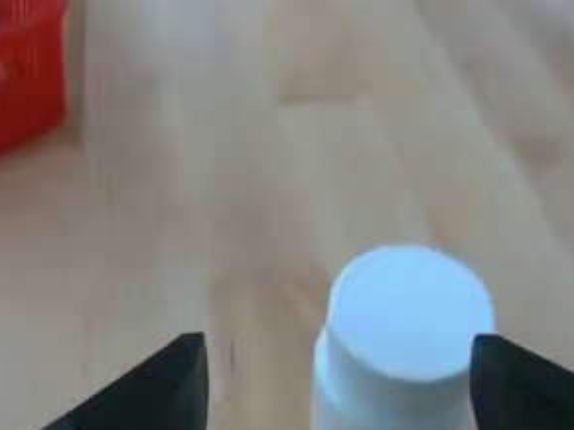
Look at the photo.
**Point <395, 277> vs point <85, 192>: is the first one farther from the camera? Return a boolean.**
false

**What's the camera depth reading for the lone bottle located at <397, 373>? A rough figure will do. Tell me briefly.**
Looks like 5 inches.

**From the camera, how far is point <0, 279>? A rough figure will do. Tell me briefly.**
About 9 inches from the camera.

